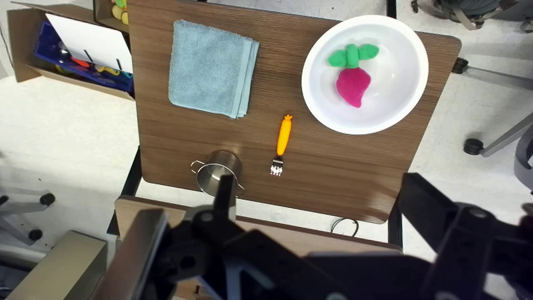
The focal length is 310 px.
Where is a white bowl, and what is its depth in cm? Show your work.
Position in the image: (400, 96)
Opposite edges: (324, 34), (405, 115)
Size in the image = √((405 - 324)² + (115 - 34)²) = 115 px
Real size ≈ 20.5 cm
Depth = focal length · real size / size in the image = 310 · 20.5 / 115 = 55.3 cm
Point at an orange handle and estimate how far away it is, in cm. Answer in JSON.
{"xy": [284, 135], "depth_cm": 65.7}
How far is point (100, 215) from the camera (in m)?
1.919
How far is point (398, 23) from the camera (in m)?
0.482
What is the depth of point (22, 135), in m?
1.681
